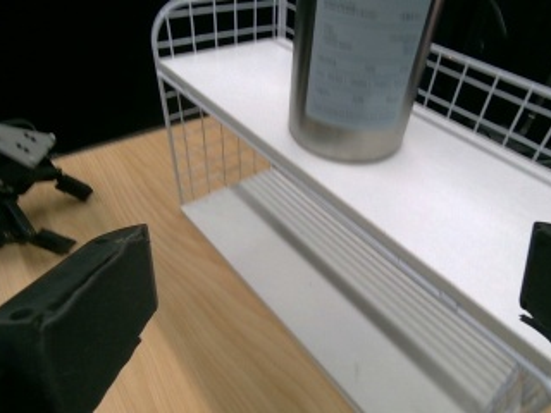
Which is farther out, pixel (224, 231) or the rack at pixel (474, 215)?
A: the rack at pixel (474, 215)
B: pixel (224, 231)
B: pixel (224, 231)
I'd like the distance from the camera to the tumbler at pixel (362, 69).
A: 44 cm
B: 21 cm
B: 21 cm
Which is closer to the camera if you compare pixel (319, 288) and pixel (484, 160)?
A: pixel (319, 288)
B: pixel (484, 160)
B: pixel (484, 160)
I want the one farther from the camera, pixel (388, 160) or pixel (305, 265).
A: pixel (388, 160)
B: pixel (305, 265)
B: pixel (305, 265)
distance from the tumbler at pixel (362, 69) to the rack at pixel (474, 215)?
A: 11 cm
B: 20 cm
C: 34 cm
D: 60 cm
A: 11 cm
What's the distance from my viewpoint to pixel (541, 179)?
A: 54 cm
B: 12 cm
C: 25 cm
C: 25 cm
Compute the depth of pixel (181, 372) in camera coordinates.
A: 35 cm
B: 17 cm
A: 35 cm
